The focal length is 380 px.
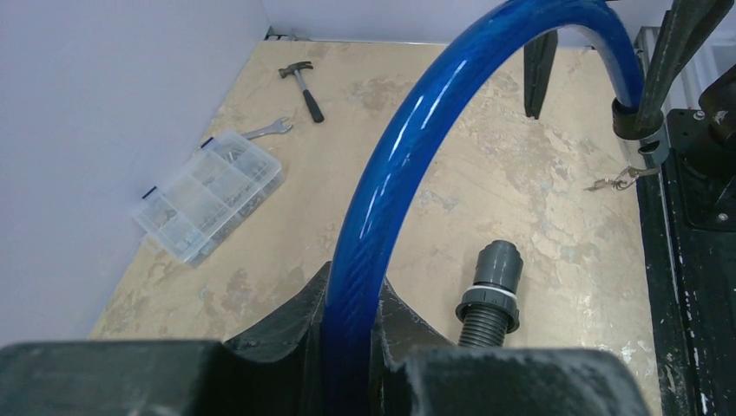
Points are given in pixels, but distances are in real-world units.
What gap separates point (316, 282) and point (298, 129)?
1.879ft

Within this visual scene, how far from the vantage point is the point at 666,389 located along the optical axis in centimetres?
39.1

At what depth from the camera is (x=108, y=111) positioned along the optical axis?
0.507 meters

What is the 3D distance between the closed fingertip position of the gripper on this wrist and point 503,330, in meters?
0.315

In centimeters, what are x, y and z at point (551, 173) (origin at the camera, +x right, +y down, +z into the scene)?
(25.9, -5.2, 54.0)

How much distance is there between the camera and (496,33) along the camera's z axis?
8.9 cm

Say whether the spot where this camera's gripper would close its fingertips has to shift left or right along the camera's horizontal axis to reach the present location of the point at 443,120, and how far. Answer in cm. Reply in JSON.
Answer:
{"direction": "right", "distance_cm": 2.3}

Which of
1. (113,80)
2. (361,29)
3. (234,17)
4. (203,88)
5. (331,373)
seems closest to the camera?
(331,373)

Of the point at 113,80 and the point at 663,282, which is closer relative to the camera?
the point at 663,282

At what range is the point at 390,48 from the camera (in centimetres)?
73.1

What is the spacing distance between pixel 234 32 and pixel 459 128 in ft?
1.587

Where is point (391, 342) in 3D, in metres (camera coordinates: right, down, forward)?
(0.004, 0.026, 0.072)

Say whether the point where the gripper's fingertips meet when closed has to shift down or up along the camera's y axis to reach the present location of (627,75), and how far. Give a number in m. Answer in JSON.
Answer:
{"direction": "up", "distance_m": 0.084}

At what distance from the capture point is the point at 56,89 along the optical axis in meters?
0.444

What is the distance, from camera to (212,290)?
0.521m

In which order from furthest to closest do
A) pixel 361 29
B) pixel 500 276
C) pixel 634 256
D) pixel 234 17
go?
pixel 361 29 → pixel 234 17 → pixel 634 256 → pixel 500 276

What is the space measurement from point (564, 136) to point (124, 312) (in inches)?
27.33

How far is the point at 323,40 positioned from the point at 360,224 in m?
0.786

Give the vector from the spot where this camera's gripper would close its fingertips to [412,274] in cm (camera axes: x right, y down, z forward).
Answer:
(6.0, 6.0, 34.4)

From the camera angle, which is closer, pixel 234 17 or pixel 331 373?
pixel 331 373

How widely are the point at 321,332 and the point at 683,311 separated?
506 mm

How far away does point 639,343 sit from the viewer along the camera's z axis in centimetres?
41.5

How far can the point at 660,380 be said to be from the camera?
39.5cm

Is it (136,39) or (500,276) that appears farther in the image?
(136,39)

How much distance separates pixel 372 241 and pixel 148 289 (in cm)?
56.8

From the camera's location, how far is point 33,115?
425mm

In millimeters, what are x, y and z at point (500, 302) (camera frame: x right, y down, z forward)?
(137, 100, 400)
